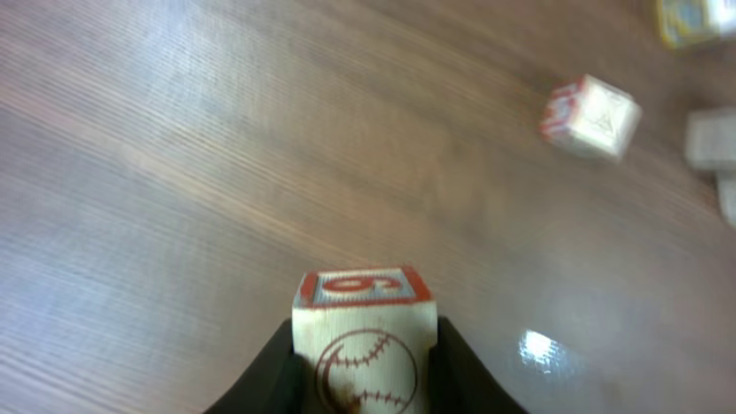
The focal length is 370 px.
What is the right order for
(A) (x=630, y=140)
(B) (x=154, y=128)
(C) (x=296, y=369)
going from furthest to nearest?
(A) (x=630, y=140)
(B) (x=154, y=128)
(C) (x=296, y=369)

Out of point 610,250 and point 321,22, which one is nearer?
point 321,22

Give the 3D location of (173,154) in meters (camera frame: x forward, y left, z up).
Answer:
(0.202, 0.107, 0.029)

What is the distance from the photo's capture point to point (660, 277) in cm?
23.8

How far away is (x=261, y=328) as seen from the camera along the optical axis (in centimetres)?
21.7

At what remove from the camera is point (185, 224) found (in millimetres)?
207

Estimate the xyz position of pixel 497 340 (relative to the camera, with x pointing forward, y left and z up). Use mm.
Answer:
(232, -80, -83)

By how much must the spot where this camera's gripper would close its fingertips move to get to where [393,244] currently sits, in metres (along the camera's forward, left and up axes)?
(0.124, -0.015, 0.013)

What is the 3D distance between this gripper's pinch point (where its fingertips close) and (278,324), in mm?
137

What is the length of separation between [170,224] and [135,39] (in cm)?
9.9

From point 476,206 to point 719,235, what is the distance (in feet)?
0.541

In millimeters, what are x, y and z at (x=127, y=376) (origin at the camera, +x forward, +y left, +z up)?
(212, 139, -97)

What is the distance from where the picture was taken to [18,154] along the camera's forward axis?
7.66 inches

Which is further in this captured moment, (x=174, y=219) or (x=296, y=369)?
(x=174, y=219)

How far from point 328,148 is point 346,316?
0.479 feet

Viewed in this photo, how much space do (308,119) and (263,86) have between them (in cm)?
2.9

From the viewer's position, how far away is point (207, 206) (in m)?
0.207

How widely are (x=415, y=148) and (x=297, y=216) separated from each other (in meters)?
0.078

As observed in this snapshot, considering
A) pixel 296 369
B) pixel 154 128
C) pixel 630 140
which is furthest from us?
pixel 630 140

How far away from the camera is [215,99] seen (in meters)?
0.201

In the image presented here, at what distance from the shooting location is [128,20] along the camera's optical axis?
0.633 ft

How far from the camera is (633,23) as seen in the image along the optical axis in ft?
0.719

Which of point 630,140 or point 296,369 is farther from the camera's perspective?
point 630,140

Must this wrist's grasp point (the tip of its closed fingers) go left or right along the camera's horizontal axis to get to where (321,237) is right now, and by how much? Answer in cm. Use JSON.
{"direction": "left", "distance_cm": 2.6}

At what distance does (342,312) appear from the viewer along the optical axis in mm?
76

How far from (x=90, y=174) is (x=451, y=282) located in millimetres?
211

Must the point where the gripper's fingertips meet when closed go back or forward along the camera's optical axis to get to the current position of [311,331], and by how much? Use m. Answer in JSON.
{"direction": "back", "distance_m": 0.019}
